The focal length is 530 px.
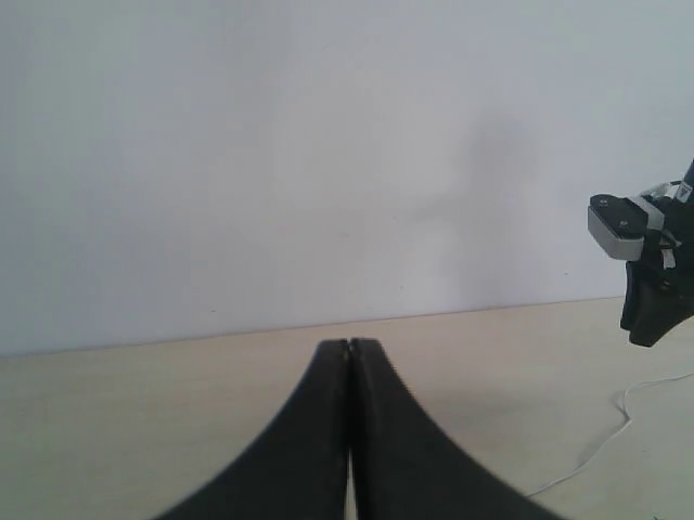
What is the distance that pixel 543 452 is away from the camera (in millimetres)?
468

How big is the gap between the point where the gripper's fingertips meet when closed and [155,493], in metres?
0.38

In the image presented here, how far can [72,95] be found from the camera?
58.1 centimetres

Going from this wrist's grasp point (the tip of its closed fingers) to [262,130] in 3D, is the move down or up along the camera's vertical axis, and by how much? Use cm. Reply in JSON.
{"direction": "up", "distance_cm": 15.6}

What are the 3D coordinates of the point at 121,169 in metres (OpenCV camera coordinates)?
(-0.255, -0.076, 0.614)

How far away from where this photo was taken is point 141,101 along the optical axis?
595 millimetres

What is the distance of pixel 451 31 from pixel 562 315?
405 mm

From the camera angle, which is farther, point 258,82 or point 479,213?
point 479,213

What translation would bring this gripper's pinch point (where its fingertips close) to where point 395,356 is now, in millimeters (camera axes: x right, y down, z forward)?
(58, 112, 512)

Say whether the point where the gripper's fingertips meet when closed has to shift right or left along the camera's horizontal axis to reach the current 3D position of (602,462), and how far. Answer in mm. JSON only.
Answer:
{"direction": "right", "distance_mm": 216}

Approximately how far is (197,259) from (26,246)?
0.19 m

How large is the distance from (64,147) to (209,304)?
24.8 centimetres

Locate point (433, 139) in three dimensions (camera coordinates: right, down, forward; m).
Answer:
(0.111, -0.122, 0.672)

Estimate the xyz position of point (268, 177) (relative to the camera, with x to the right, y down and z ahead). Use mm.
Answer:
(-93, -71, 647)

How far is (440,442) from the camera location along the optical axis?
0.253 ft

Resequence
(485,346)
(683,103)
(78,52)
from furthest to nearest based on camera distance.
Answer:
(683,103), (485,346), (78,52)

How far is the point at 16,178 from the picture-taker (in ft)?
1.96

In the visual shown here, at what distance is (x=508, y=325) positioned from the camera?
2.333 ft

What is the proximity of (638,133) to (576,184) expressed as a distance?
10.5cm

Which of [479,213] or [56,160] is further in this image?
[479,213]

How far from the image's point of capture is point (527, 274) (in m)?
0.76

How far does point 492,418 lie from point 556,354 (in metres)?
0.16

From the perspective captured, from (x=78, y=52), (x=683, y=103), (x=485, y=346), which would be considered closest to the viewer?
(x=78, y=52)

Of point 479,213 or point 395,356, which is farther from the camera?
point 479,213

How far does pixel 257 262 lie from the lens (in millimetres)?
679

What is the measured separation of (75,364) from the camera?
62.8 centimetres

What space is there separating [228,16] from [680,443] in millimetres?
606
